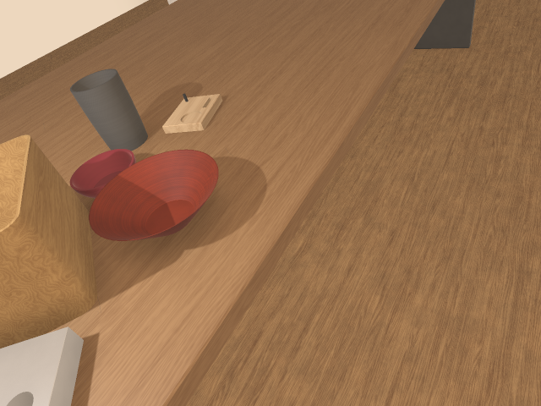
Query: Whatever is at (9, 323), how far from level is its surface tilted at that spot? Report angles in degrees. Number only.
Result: 90
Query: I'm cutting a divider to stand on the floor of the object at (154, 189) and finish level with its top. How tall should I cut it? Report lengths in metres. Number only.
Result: 0.047
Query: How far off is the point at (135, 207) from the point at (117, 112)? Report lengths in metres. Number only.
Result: 0.199
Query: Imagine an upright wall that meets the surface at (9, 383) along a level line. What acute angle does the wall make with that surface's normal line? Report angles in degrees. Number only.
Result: 0
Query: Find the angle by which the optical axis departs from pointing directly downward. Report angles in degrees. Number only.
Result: 49
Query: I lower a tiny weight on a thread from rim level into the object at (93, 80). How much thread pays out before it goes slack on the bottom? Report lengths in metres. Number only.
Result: 0.115
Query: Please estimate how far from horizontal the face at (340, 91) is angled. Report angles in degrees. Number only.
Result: 0
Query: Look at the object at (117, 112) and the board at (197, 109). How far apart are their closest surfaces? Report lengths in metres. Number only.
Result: 0.033
